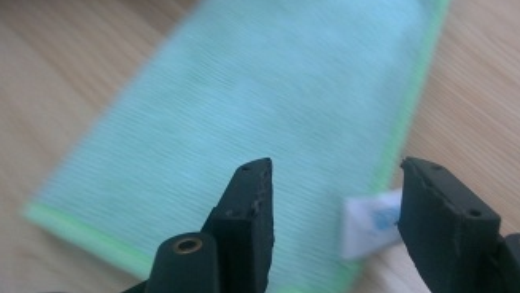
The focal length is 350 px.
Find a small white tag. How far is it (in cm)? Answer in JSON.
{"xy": [371, 233], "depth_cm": 14.3}
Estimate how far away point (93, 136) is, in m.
0.164
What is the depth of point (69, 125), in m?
0.166
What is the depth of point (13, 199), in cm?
14.9
